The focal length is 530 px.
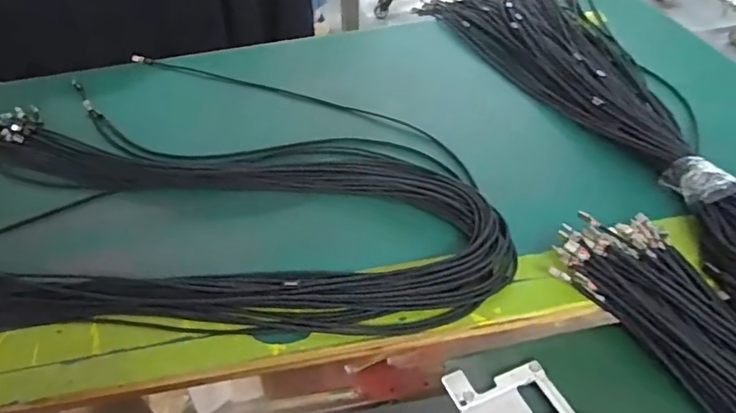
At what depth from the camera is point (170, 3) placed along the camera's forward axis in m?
1.06

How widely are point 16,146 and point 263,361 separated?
0.49 m

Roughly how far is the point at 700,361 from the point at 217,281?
1.470 ft

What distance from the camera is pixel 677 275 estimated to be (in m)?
0.55

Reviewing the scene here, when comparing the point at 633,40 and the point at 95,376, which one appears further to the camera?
the point at 633,40

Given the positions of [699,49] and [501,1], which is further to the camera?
[501,1]

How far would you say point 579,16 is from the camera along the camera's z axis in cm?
89.8

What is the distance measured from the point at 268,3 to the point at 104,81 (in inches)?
19.78

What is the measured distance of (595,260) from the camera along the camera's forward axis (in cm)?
55.2

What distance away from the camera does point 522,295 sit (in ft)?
1.80

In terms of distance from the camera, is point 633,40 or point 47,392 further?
point 633,40

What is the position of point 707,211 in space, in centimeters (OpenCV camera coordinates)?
(34.6, 0.3, 59.7)

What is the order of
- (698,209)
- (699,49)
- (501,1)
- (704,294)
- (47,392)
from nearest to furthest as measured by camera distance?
(47,392)
(704,294)
(698,209)
(699,49)
(501,1)

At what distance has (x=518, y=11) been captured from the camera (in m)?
0.90

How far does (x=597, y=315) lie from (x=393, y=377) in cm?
38.3

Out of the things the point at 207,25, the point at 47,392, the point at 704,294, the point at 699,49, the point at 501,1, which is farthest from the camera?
the point at 207,25

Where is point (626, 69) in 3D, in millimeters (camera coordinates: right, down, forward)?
(360, -196, 785)

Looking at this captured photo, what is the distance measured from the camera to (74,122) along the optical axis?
775 millimetres

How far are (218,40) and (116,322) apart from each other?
819 millimetres

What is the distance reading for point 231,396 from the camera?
2.695 feet

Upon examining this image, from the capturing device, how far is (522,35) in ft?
2.76

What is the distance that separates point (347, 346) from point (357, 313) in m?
0.04

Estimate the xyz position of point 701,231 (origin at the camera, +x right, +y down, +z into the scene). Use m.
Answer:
(0.336, 0.023, 0.592)
